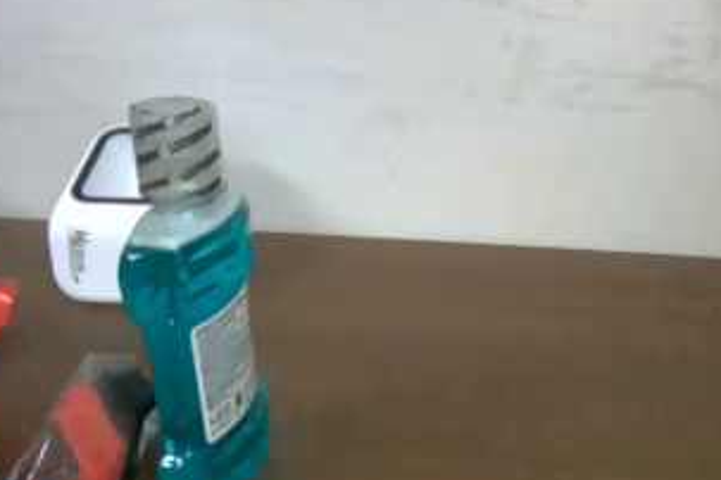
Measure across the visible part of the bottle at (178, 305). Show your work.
True size ≈ 4.7 cm
Endpoints: (127, 311), (245, 299)
Size in the image = √((245 − 127)² + (311 − 299)²) = 119 px
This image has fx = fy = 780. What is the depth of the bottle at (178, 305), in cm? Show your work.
Distance = focal length × true size ÷ size in the image = 780 × 4.7 ÷ 119 = 30.8 cm
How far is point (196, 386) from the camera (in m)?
0.313
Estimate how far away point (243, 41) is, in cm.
56.8
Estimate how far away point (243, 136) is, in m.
0.603
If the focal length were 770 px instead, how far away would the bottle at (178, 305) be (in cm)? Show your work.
Distance = focal length × true size ÷ size in the image = 770 × 4.7 ÷ 119 = 30.4 cm
